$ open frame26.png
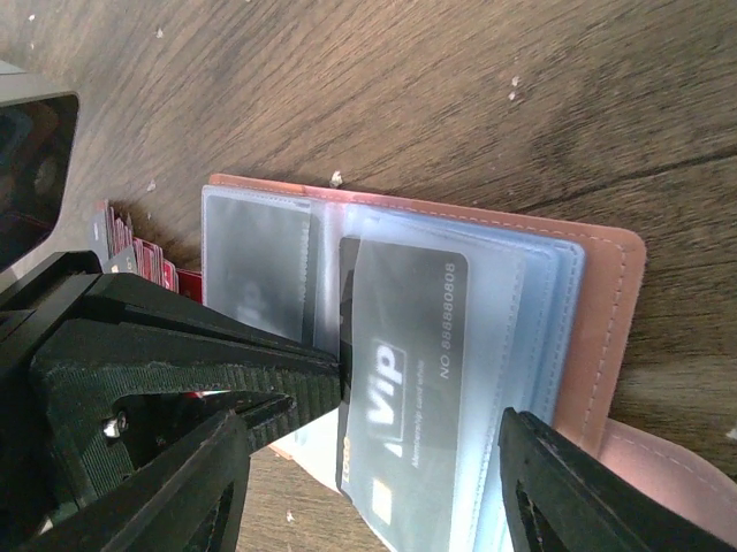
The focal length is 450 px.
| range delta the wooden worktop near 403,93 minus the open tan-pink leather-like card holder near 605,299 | 0.034 m. |
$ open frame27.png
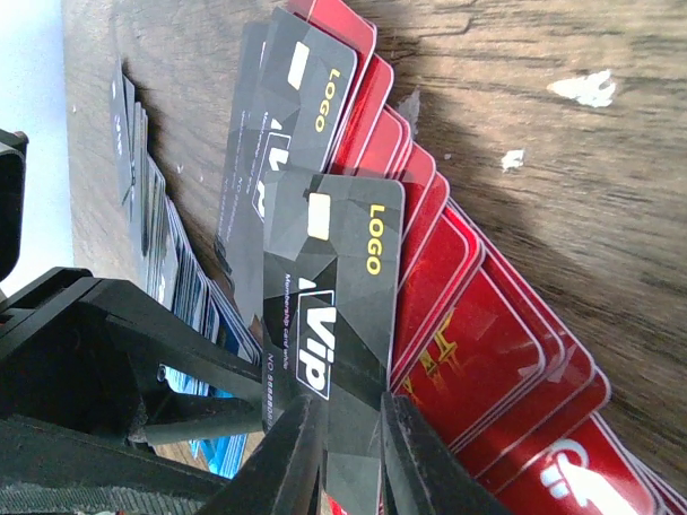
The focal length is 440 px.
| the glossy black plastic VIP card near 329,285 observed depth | 0.109 m. |
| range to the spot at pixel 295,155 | 0.122 m. |
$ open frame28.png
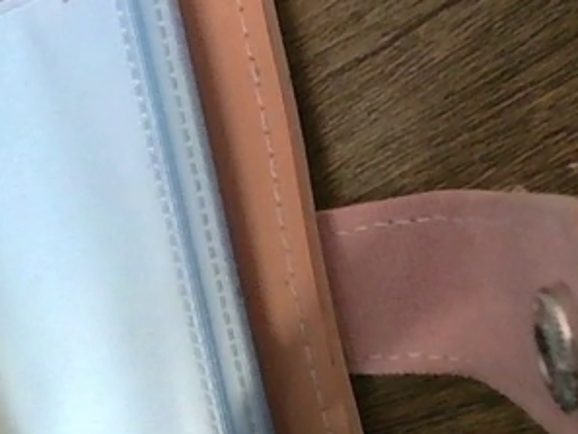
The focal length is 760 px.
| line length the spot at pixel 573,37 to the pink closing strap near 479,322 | 0.033 m. |
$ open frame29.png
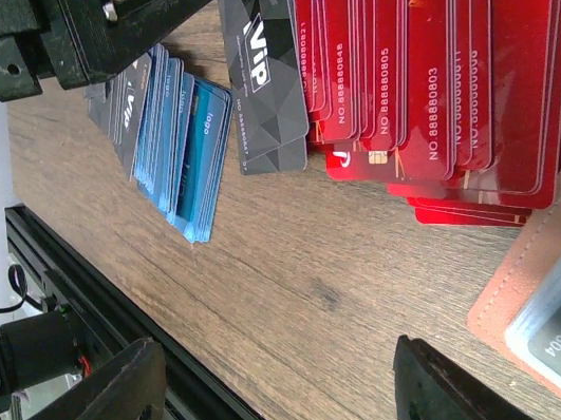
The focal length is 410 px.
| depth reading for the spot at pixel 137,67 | 0.249 m. |
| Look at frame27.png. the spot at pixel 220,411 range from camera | 0.157 m. |
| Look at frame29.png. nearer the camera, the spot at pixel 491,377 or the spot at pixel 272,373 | The spot at pixel 491,377. |
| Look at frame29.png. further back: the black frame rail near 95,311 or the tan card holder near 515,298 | The black frame rail. |
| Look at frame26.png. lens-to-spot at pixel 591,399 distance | 0.096 m. |
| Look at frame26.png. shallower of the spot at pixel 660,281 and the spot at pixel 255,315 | The spot at pixel 660,281. |
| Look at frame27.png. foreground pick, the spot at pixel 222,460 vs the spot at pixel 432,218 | The spot at pixel 432,218. |
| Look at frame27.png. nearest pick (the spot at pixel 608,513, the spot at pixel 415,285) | The spot at pixel 608,513. |
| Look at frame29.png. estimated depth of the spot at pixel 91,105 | 0.320 m. |
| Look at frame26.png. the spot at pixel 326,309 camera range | 0.144 m. |
